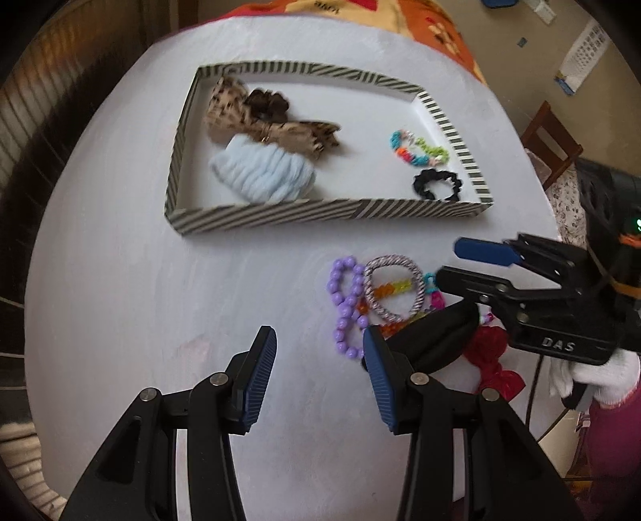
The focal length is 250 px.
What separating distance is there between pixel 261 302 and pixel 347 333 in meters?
0.069

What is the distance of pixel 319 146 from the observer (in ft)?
0.704

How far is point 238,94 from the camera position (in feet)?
0.586

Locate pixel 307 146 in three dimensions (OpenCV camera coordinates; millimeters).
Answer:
(-12, -115, 211)

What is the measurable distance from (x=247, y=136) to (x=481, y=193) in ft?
0.880

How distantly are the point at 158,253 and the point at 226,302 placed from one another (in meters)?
0.071

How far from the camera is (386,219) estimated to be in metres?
0.224

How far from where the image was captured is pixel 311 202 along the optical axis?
170 mm

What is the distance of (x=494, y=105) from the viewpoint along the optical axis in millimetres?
379

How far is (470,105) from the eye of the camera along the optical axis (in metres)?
0.354

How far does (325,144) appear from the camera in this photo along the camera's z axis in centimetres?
22.3

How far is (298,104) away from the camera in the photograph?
0.812ft

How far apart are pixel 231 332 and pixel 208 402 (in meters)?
0.107

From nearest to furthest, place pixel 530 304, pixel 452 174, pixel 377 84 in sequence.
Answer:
pixel 530 304
pixel 452 174
pixel 377 84

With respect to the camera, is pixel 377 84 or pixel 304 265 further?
pixel 377 84

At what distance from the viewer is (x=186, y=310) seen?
16.0 centimetres

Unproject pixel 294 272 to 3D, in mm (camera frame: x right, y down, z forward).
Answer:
(-20, 2, 188)

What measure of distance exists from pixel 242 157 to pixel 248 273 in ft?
0.294

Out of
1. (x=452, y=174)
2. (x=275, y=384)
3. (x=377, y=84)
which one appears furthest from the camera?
(x=377, y=84)

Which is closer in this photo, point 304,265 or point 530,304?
point 530,304

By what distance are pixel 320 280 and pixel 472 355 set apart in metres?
0.166

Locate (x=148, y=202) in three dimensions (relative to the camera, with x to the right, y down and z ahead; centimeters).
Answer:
(-15.2, -5.9, 17.5)

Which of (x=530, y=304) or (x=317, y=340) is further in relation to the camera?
(x=317, y=340)
